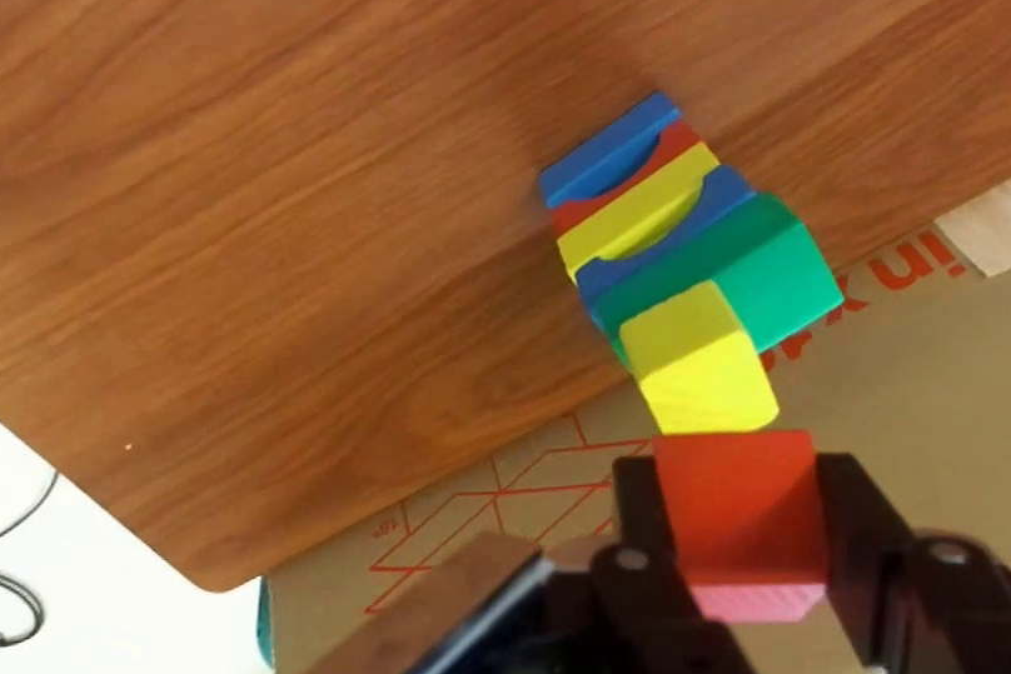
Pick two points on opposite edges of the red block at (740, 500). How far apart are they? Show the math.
Physical span: about 3.4 cm
Opposite edges: (732, 434), (756, 622)
Apparent span = sqrt((756 - 732)^2 + (622 - 434)^2) = 190 px
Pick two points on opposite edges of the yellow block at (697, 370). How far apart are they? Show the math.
Physical span: about 3.0 cm
Opposite edges: (645, 396), (752, 344)
Apparent span = sqrt((752 - 645)^2 + (396 - 344)^2) = 119 px
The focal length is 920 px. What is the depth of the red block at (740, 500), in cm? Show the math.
Distance from the camera = focal length * physical span / apparent span = 920 * 3.4 / 190 = 16.5 cm
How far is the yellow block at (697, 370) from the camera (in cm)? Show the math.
Distance from the camera = focal length * physical span / apparent span = 920 * 3.0 / 119 = 23.2 cm
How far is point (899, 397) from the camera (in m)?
0.40
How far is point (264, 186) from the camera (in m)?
0.35
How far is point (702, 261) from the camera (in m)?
0.26
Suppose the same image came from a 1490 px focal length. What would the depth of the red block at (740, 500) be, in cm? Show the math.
Distance from the camera = focal length * physical span / apparent span = 1490 * 3.4 / 190 = 26.7 cm
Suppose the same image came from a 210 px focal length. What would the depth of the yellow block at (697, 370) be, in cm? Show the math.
Distance from the camera = focal length * physical span / apparent span = 210 * 3.0 / 119 = 5.3 cm
